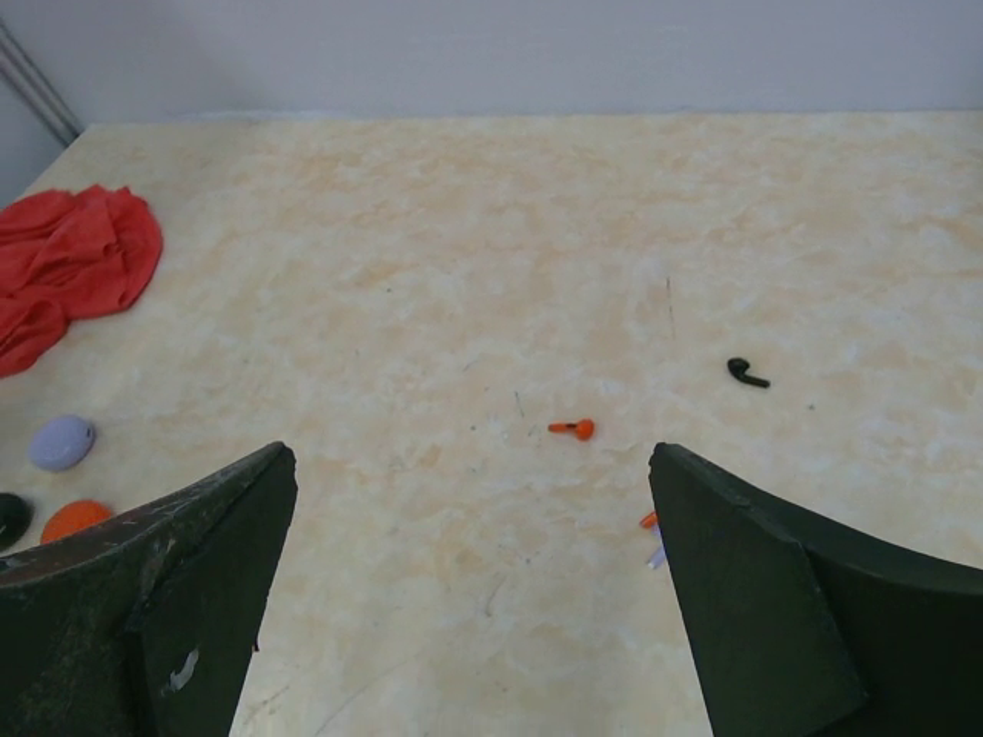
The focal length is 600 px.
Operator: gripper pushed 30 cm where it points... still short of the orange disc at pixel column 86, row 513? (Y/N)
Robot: N
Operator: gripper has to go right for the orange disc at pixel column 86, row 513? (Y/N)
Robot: N
